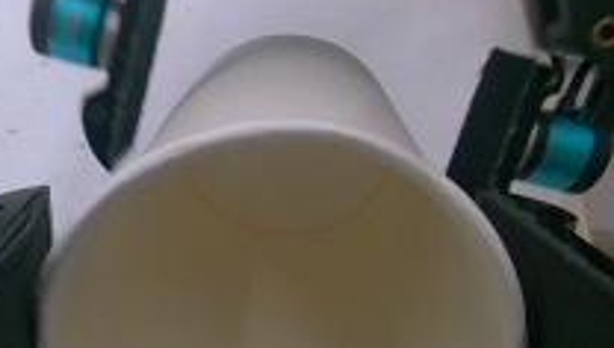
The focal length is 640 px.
Checking: how far is the surface at (x=568, y=22) from my camera right now?
=> 12.1 centimetres
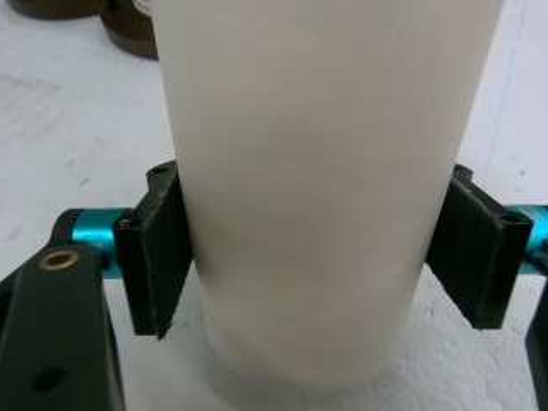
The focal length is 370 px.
Checking: how far is the surface at (x=26, y=35) from my camera right now?
=> 23.4 centimetres
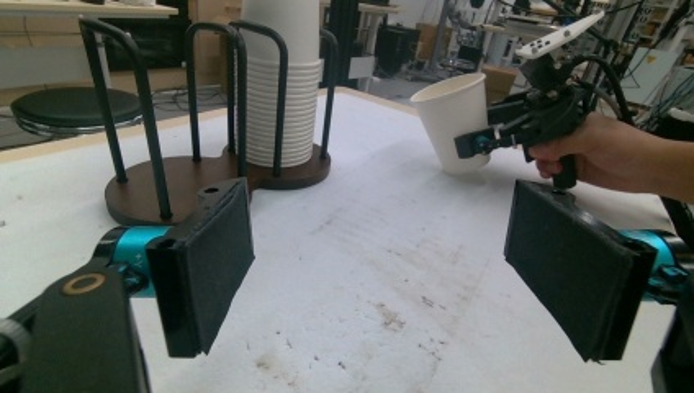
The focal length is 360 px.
Checking: how far is the surface at (x=591, y=158) from my camera right now?
=> 35.2 centimetres
